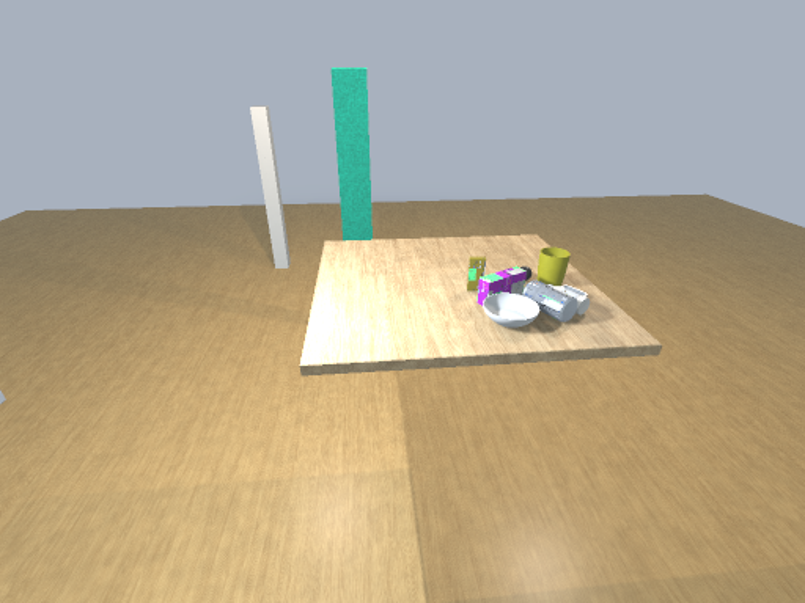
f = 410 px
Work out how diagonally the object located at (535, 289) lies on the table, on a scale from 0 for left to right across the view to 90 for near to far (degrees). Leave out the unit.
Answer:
56
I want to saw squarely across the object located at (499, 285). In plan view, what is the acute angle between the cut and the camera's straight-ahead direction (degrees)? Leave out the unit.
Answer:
33
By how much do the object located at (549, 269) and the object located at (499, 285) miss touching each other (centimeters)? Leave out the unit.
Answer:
7.5
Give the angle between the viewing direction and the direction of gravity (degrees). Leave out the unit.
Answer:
61
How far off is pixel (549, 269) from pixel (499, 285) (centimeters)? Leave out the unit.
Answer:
17.7
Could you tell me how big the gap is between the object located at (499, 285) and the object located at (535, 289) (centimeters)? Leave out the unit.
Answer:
3.4
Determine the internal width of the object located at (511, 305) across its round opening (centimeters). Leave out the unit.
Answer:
12.9
